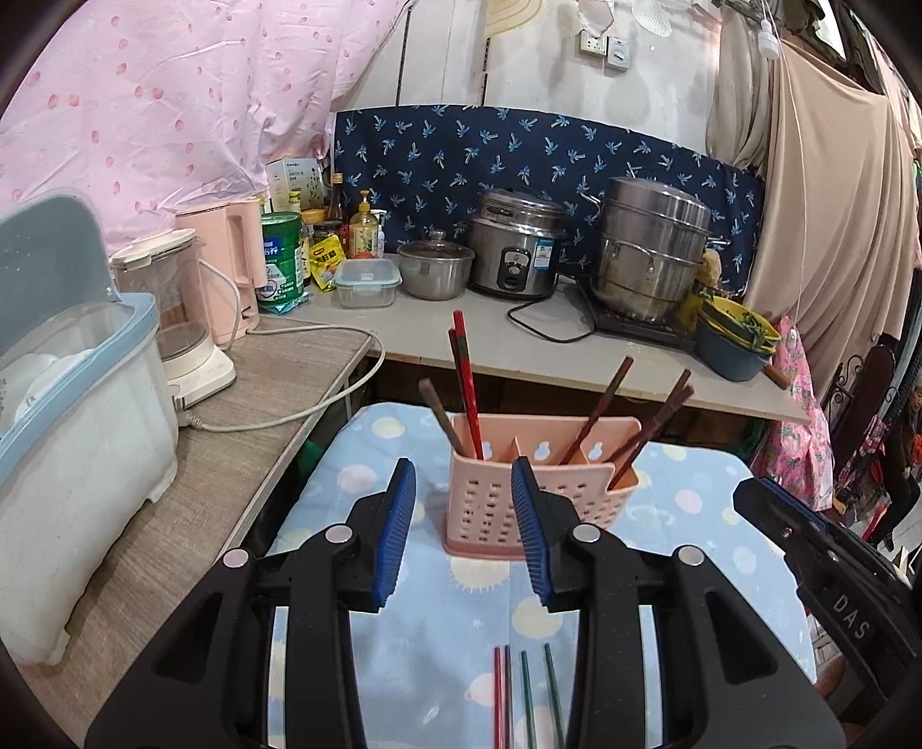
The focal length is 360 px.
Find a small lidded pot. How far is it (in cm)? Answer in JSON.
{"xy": [435, 267], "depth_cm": 78.6}
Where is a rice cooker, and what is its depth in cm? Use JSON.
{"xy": [515, 247], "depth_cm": 79.2}
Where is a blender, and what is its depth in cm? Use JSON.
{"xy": [178, 322], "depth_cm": 45.7}
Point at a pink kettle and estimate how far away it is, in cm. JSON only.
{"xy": [230, 259], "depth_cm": 47.4}
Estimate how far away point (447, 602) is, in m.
0.293
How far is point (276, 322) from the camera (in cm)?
61.0
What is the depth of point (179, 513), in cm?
25.3
